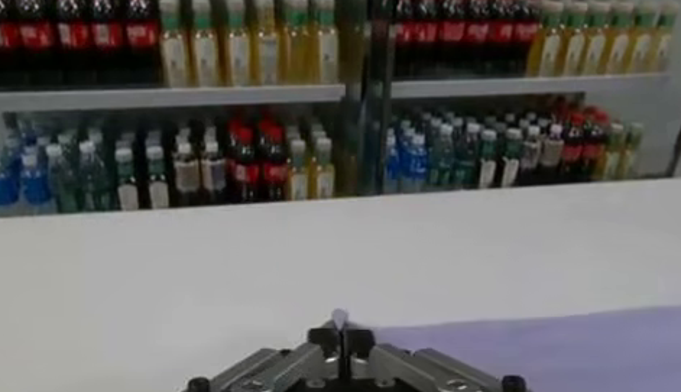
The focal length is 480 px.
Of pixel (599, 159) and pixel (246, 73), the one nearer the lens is pixel (246, 73).
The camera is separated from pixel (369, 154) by 1.20 metres.
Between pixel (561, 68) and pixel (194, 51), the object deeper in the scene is pixel (561, 68).
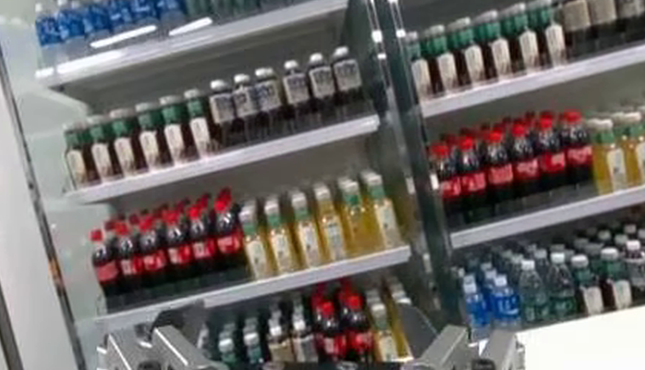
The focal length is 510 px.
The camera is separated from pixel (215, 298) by 1.33 metres.
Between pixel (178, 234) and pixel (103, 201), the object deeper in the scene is pixel (103, 201).
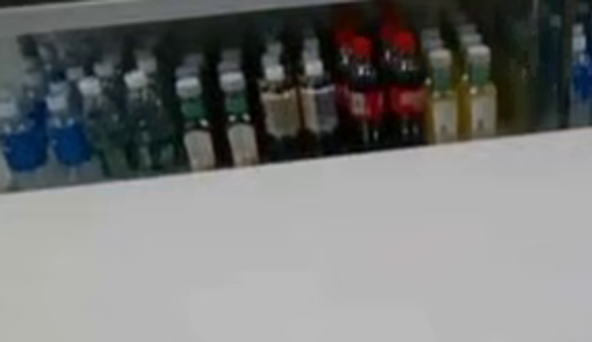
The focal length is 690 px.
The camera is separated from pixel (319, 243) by 0.34 metres.
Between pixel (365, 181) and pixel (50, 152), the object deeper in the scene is pixel (50, 152).
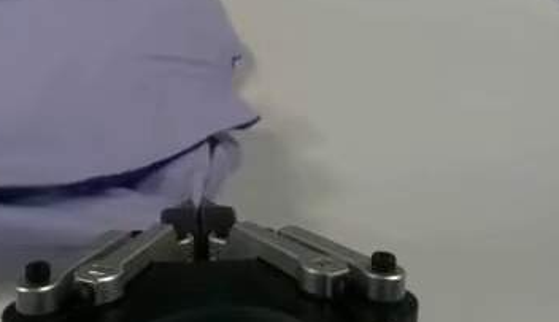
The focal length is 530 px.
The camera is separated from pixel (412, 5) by 0.46 metres.
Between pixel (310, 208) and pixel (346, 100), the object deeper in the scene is pixel (346, 100).
